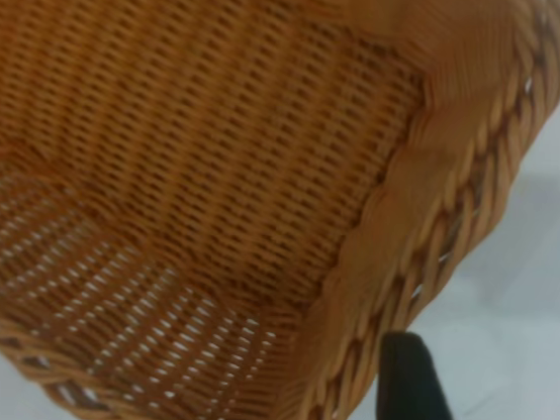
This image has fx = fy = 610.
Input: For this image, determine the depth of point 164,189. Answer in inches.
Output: 11.4
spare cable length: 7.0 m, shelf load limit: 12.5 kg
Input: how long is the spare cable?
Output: 7.0 m
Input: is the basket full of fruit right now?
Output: no, the part of the basket in view is empty.
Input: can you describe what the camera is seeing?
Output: a woven brown basket fills most of the view, seen from above with nothing visible inside it. it sits on a pale surface, and a dark, blurry gripper finger pokes in near the bottom edge by the basket's rim.
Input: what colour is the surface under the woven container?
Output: pale grey or white
